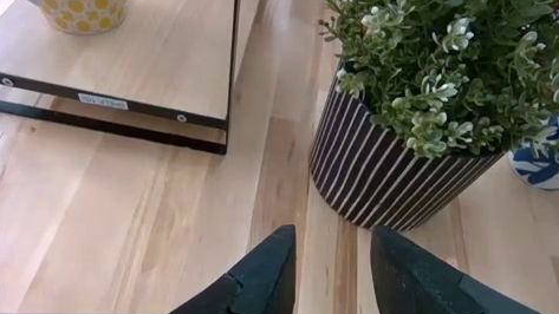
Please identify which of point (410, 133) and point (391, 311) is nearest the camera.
point (391, 311)

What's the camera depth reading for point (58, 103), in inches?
roughly 13.2 inches

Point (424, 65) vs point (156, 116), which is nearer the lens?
point (424, 65)

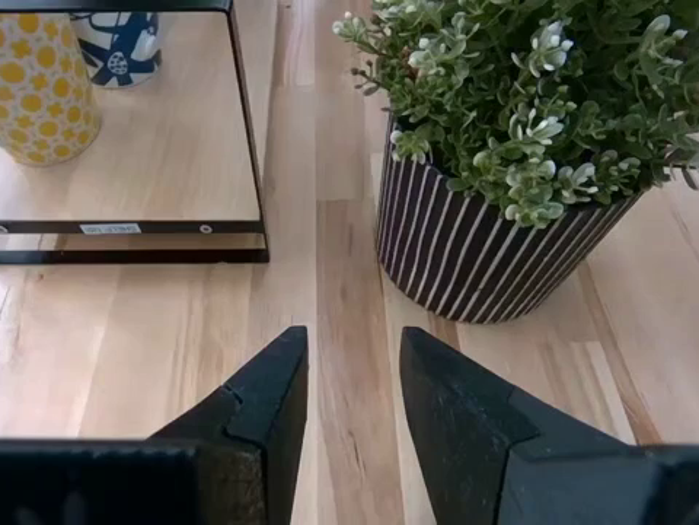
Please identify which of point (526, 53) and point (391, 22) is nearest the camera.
point (526, 53)

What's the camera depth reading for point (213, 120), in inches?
roughly 13.3 inches

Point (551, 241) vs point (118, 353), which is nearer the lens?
point (551, 241)

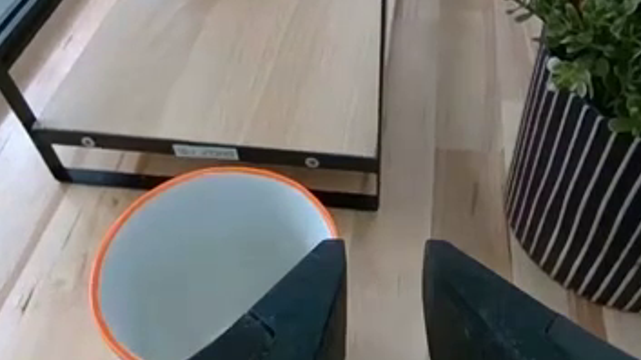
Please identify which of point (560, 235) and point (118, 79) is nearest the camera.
point (560, 235)

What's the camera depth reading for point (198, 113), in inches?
roughly 13.4 inches

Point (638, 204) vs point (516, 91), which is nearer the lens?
point (638, 204)

